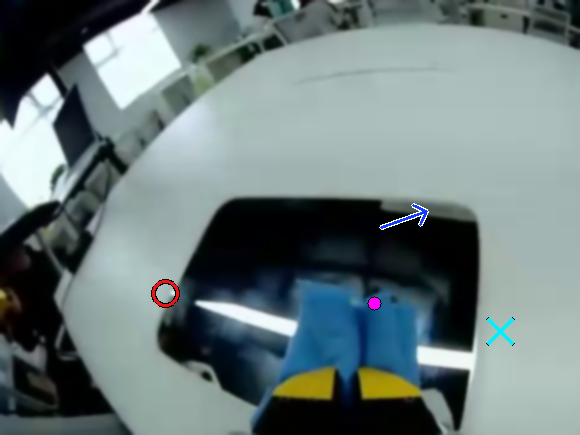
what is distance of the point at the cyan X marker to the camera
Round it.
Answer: It's roughly 4 inches from the lens.
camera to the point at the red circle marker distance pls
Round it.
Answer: It's about 9 inches away.
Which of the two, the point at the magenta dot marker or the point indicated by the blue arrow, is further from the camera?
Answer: Probably the point indicated by the blue arrow.
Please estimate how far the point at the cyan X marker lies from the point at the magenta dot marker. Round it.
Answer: Around 3 inches, point to point.
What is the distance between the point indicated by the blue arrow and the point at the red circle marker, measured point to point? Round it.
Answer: Just about 9 inches.
